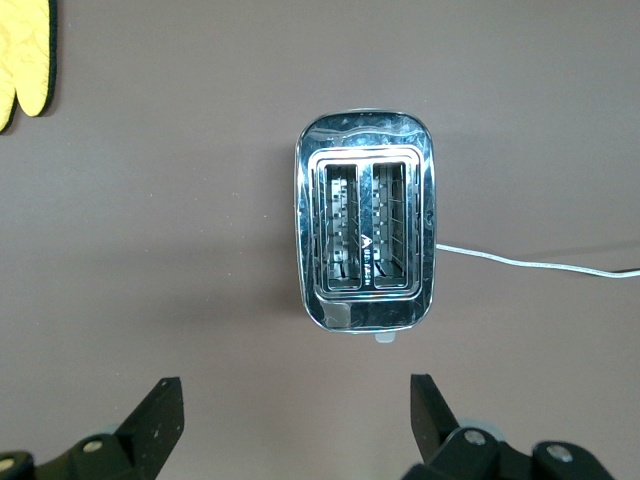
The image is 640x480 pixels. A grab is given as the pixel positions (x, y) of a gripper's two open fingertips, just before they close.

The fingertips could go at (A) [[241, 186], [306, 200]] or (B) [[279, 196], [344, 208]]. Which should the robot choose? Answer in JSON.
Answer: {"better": "B", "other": "finger_hits_object"}

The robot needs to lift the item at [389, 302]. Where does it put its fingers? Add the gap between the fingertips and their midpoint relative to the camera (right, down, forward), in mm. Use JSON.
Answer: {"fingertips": [[289, 236], [337, 233]], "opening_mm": 56, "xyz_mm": [-11, -7, 453]}

